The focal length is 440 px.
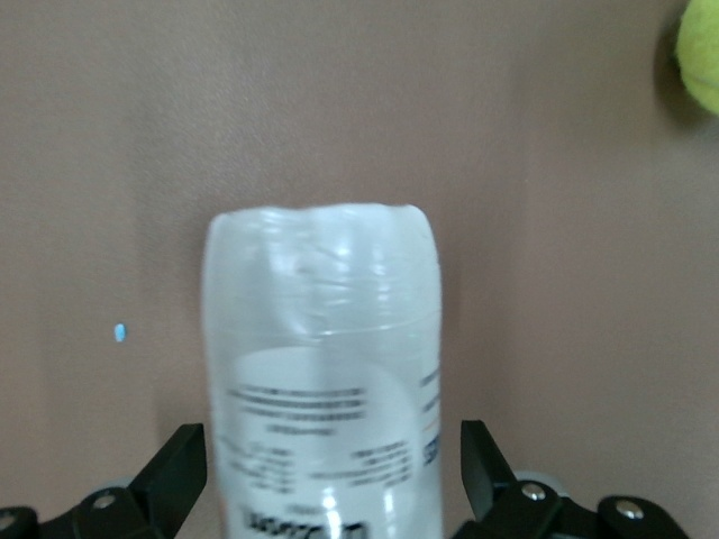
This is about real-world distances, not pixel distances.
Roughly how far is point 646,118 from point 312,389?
180 mm

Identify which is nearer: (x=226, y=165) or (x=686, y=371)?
(x=226, y=165)

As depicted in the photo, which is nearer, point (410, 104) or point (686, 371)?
point (410, 104)

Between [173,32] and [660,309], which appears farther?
[660,309]

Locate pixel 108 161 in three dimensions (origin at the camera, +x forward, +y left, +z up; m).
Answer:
(0.161, 0.095, 0.041)

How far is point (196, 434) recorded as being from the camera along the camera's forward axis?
14.1 centimetres

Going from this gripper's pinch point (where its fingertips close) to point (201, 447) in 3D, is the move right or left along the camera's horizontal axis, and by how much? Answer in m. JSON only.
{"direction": "left", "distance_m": 0.043}

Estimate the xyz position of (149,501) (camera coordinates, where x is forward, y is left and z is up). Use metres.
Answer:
(0.112, 0.055, -0.060)

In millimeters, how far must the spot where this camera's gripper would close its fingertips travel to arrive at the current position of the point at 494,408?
75

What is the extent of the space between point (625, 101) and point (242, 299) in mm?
177

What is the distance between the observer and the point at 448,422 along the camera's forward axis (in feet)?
0.625

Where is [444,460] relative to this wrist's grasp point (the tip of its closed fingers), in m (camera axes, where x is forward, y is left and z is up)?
(0.028, -0.047, -0.024)

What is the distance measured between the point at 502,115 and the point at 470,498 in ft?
0.472

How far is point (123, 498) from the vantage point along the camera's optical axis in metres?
0.105

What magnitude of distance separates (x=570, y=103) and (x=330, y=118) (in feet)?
0.330

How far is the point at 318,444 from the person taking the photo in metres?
0.124

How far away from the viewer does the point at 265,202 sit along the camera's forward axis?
170 mm

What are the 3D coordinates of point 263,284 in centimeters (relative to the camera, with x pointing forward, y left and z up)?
(13.9, 3.1, -0.4)

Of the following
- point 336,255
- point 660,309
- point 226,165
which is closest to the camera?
point 336,255

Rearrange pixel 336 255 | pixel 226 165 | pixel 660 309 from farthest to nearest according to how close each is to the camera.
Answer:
pixel 660 309 > pixel 226 165 > pixel 336 255

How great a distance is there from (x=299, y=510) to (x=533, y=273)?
0.429 feet

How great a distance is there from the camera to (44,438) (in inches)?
6.67

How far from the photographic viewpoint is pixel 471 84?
175mm

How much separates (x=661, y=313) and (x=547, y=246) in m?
0.066

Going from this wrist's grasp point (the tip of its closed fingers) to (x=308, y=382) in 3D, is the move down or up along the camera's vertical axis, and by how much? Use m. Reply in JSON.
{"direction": "up", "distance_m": 0.027}

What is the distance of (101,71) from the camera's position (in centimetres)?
15.7

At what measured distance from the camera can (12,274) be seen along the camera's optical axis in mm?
161
